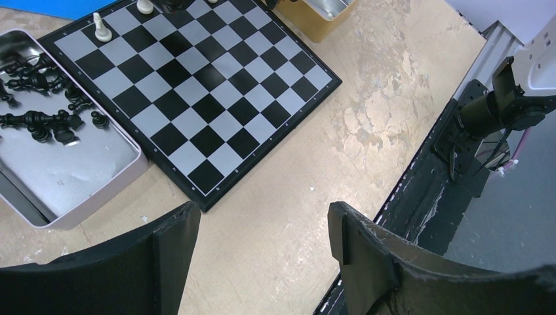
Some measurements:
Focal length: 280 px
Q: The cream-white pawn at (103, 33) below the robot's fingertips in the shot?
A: No.
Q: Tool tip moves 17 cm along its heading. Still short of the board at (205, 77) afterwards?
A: yes
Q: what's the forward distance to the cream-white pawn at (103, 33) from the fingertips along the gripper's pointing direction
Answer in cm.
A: The fingertips would draw level with the cream-white pawn at (103, 33) after a forward move of 26.2 cm.
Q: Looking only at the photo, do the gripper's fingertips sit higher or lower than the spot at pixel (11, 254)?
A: In the photo, the gripper's fingertips appear higher than the spot at pixel (11, 254).
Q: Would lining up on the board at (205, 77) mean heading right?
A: no
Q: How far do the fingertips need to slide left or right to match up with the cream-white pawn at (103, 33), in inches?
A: Centering the tool tip on the cream-white pawn at (103, 33) calls for a sideways translation of 8.3 in left.
